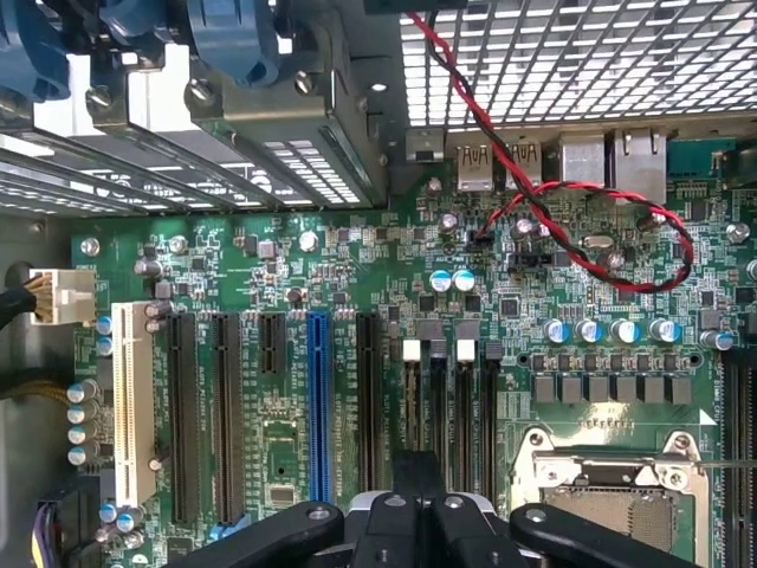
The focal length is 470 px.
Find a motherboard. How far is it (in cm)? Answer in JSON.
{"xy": [266, 354], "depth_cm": 19.2}
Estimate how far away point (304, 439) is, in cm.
20.2
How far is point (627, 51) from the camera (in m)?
0.106
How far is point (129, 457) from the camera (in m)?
0.193
